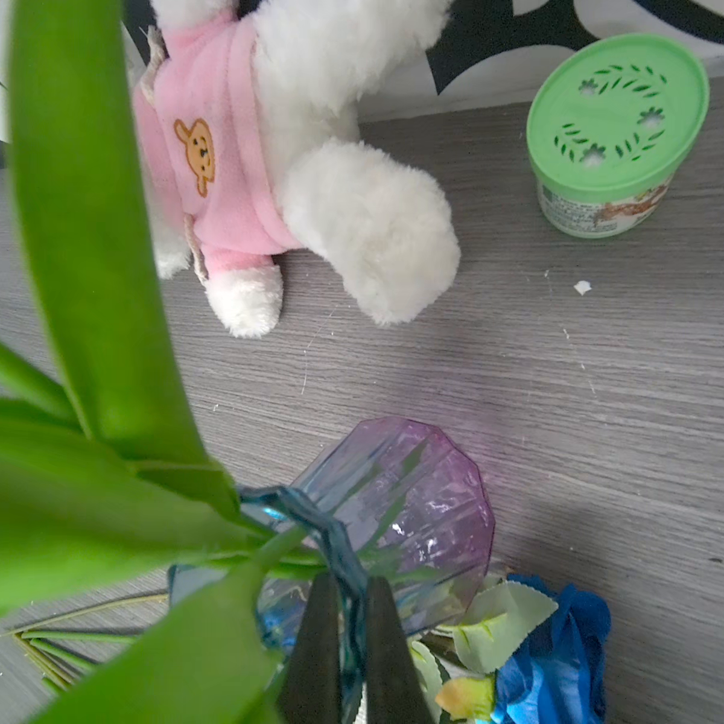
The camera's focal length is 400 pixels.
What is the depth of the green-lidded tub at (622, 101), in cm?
17.2
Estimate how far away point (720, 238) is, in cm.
19.6
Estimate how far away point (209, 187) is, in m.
0.247
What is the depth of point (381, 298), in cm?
19.8
